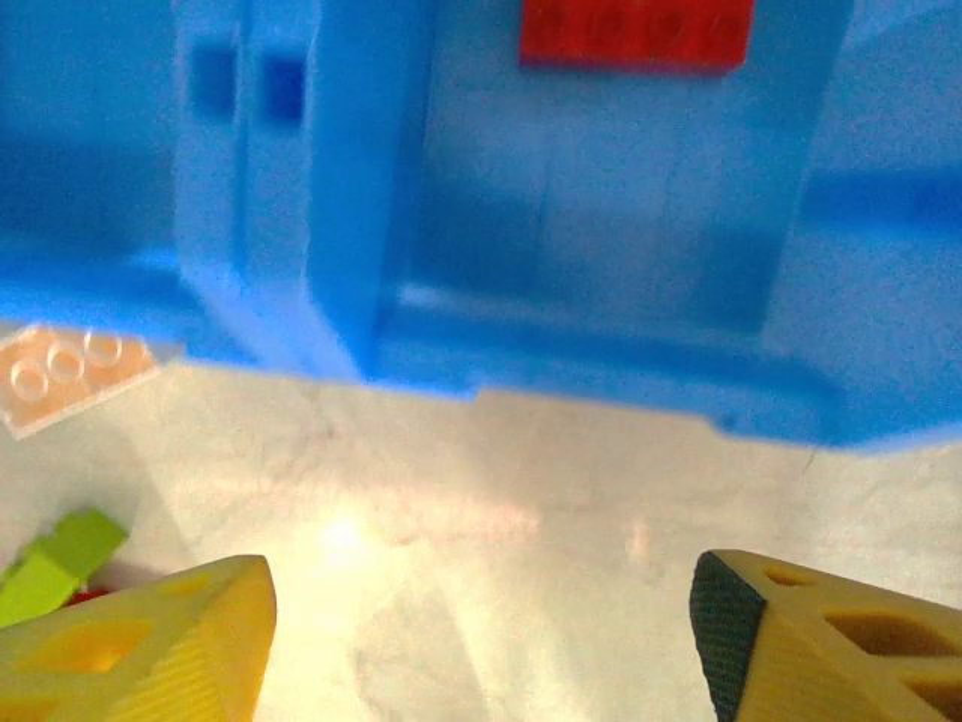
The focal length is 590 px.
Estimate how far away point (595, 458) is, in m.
0.226
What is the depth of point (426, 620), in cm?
25.1
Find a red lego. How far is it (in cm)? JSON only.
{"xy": [639, 36], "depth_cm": 16.4}
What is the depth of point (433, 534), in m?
0.239
